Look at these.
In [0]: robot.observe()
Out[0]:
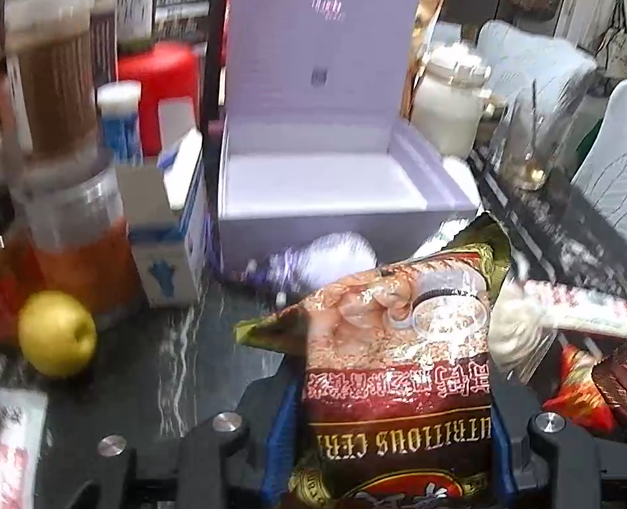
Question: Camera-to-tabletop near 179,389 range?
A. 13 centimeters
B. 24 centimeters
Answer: B. 24 centimeters

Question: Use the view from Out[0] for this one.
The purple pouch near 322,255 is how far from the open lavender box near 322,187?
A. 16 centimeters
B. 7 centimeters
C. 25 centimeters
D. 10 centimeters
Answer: A. 16 centimeters

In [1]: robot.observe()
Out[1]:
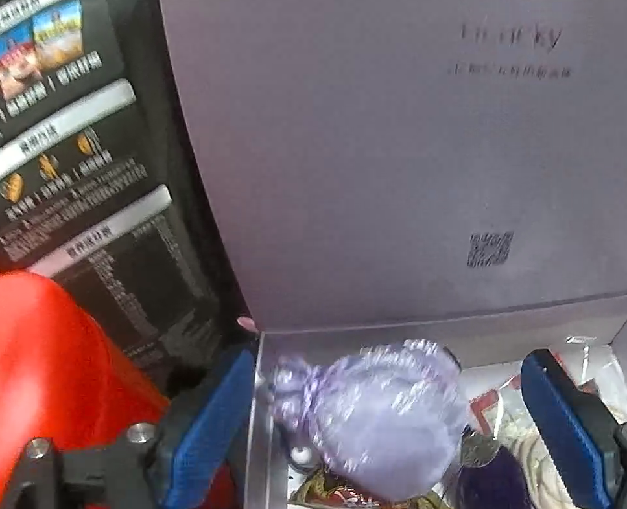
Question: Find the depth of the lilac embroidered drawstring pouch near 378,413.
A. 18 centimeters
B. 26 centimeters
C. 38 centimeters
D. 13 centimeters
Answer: D. 13 centimeters

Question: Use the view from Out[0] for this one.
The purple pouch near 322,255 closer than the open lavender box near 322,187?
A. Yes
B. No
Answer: A. Yes

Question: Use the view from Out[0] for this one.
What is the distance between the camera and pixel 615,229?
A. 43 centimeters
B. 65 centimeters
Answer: A. 43 centimeters

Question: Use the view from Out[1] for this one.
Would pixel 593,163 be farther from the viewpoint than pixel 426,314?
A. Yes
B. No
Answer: B. No

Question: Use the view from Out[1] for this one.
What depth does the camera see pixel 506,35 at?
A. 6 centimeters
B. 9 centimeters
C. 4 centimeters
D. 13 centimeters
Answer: B. 9 centimeters

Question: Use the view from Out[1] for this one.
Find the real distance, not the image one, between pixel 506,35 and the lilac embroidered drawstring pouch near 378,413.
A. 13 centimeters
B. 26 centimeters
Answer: A. 13 centimeters

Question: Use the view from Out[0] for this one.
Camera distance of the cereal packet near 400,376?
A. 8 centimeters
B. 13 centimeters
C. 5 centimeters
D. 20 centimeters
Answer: A. 8 centimeters

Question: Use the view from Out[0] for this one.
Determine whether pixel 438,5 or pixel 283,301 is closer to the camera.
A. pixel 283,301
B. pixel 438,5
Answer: A. pixel 283,301

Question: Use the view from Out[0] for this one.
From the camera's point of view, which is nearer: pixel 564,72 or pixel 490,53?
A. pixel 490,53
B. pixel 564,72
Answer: B. pixel 564,72

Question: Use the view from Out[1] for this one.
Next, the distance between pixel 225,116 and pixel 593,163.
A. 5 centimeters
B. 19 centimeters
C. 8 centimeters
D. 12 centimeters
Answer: D. 12 centimeters

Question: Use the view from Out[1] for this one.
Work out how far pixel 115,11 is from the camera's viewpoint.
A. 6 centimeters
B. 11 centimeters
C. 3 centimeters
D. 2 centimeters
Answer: B. 11 centimeters

